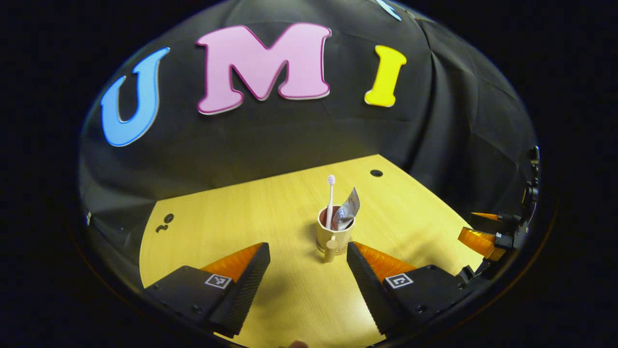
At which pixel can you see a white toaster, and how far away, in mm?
Not in view.
Depth estimate for the spot at (201, 252), please. No need to be exact.
About 301 mm.
Point to a handle, then give the depth in mm.
(329, 251), 250 mm
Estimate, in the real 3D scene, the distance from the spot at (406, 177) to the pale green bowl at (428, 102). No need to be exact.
Not found.
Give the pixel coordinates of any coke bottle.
Not in frame.
